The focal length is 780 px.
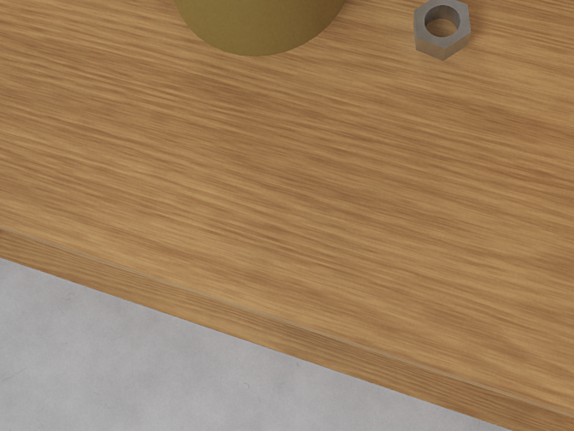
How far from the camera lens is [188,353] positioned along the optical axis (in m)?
0.596

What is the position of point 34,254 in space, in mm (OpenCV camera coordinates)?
(-200, 31, 615)

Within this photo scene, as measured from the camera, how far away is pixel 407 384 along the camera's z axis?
0.556 metres

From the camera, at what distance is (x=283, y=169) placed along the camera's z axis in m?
0.289

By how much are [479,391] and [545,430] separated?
50 millimetres

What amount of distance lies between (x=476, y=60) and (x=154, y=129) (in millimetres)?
124

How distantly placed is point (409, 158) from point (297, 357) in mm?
314

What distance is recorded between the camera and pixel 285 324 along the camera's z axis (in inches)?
22.72

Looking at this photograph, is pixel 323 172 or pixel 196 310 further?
pixel 196 310

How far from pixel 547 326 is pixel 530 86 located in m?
0.086

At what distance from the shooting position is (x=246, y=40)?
289 millimetres

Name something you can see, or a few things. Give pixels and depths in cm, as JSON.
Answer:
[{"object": "nut", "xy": [442, 44], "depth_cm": 28.3}]

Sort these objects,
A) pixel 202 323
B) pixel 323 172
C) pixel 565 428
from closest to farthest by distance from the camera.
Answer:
pixel 323 172 < pixel 565 428 < pixel 202 323

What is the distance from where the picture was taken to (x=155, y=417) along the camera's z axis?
587mm

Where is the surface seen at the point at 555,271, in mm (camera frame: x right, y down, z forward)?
(91, 19, 268)

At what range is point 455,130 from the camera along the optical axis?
285 millimetres

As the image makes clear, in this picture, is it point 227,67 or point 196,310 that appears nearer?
point 227,67

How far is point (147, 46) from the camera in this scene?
0.309 metres
